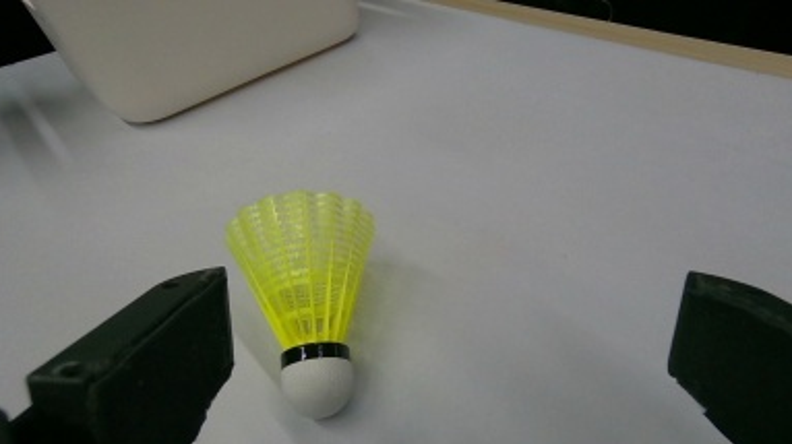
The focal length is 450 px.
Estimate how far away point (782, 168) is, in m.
0.236
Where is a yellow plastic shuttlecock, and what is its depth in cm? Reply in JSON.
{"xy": [300, 234], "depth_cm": 17.7}
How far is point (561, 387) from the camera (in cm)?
16.7
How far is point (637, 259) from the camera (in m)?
0.205
